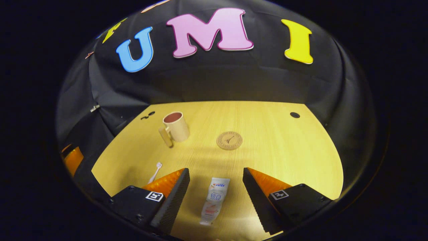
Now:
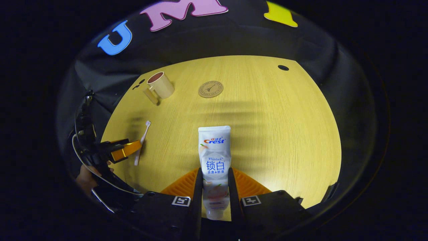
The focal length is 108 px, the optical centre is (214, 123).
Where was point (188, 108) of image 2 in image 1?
[206, 158]
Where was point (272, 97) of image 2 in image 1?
[288, 150]
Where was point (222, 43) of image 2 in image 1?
[241, 88]
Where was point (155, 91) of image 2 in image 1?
[171, 133]
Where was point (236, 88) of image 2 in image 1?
[255, 141]
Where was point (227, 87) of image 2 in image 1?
[246, 139]
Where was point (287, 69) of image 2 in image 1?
[298, 116]
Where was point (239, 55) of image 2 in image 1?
[254, 101]
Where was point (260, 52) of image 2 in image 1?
[273, 99]
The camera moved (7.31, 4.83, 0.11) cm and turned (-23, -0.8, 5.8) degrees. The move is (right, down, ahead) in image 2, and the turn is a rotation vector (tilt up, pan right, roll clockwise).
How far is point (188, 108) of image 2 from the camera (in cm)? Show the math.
Match in image 1: (206, 158)
Lens distortion: too large to triangulate
Estimated depth ~ 35.1 cm
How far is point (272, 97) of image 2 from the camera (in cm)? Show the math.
Match in image 1: (288, 150)
Lens distortion: too large to triangulate
Estimated depth ~ 30.3 cm
